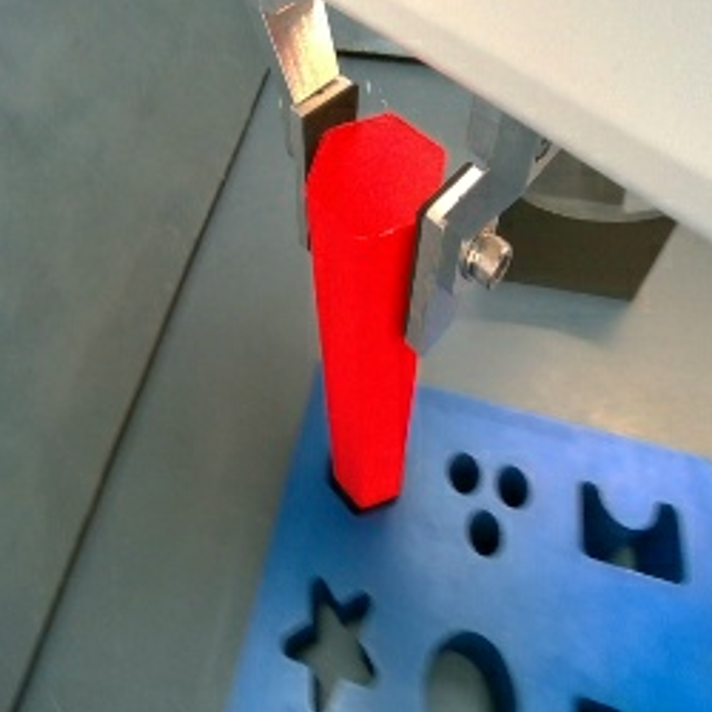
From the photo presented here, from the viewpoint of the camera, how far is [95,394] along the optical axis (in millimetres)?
306

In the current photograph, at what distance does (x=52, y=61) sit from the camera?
1.043 feet

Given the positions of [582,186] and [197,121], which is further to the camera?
[197,121]

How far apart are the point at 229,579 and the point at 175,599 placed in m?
0.03

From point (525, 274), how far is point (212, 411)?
0.26 meters

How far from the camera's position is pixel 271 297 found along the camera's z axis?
371 mm

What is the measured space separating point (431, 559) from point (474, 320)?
6.74 inches

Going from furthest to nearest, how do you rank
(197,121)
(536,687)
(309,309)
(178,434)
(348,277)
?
1. (197,121)
2. (309,309)
3. (178,434)
4. (536,687)
5. (348,277)

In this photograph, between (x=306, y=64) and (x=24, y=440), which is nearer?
(x=306, y=64)

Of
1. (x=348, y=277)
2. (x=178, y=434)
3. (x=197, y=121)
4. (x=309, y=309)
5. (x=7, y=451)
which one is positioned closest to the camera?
(x=348, y=277)

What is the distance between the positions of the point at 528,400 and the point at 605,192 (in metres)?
0.18

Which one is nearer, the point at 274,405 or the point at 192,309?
the point at 274,405

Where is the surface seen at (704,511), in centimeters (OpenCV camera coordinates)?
(18.4, 6.2, 23.7)

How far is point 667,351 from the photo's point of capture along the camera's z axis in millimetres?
340

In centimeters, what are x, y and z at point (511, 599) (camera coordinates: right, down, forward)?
(7.7, 9.0, 22.0)

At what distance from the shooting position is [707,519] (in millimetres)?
235

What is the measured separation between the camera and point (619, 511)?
0.24 metres

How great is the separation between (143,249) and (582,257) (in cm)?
34.5

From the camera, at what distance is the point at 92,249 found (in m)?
0.32

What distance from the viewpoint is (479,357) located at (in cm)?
34.2

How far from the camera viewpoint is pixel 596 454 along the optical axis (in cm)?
25.2

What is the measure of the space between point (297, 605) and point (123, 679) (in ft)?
0.39

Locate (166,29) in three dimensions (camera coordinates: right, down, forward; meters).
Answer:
(-0.173, -0.224, 0.402)
